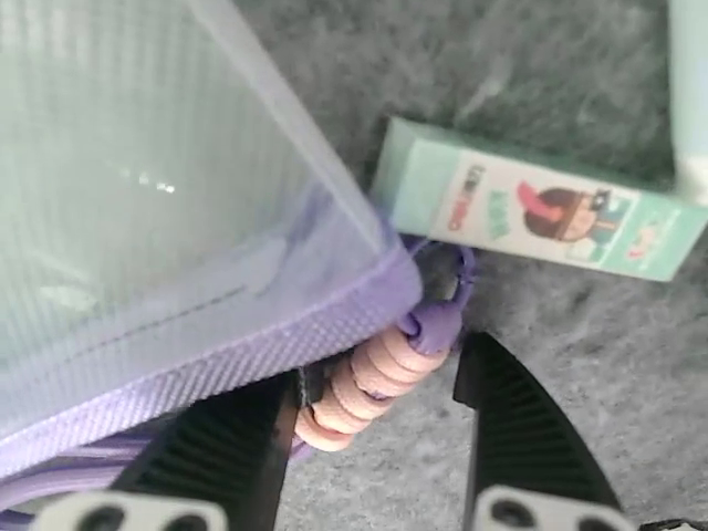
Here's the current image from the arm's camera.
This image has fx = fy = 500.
[request] the depth at the mint-green box at (531, 216), in inches? Answer can't see it if you can't see it.
[reply] Approximately 3.6 in.
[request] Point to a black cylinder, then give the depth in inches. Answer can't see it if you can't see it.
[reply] can't see it
[request] What's the distance to the spot at (684, 264) from the camera position, in inches?
[reply] Approximately 4.8 in.
